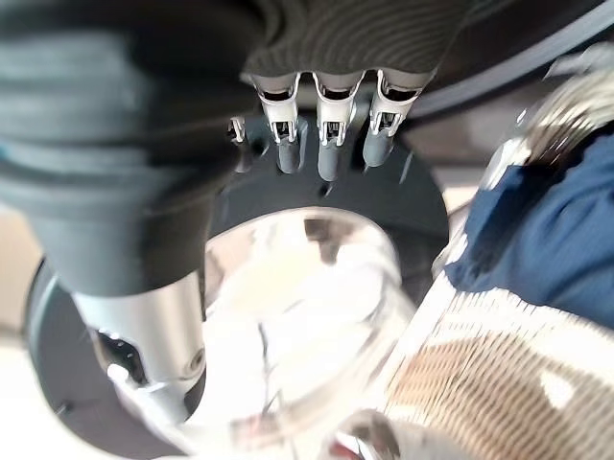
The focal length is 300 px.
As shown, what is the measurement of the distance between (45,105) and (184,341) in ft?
0.188

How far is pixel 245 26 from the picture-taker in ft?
0.169

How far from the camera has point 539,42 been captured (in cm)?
21.6

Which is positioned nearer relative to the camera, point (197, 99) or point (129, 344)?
point (197, 99)

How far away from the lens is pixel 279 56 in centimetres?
7.2

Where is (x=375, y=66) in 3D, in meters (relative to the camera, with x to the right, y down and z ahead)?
(0.023, -0.049, 0.084)

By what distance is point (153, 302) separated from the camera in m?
0.067

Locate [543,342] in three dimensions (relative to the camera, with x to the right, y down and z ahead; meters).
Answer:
(0.211, 0.082, 0.255)

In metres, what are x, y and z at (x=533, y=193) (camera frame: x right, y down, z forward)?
(0.158, -0.034, 0.199)

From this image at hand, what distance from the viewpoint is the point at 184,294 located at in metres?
0.072

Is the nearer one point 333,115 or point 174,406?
point 174,406

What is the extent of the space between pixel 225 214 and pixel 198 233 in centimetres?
15.6

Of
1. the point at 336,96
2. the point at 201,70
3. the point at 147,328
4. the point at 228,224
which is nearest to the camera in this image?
the point at 201,70

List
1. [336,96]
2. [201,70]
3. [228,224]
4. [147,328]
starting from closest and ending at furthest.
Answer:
[201,70]
[147,328]
[336,96]
[228,224]

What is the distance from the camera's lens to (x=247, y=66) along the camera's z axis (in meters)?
0.062

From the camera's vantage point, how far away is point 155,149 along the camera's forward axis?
49mm

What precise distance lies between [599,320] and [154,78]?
0.235 m

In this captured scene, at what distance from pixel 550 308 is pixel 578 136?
0.109 meters

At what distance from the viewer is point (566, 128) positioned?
18.9 centimetres

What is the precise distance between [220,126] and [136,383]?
2.61 inches

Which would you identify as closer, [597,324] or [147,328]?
[147,328]

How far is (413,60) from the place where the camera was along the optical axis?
83 millimetres
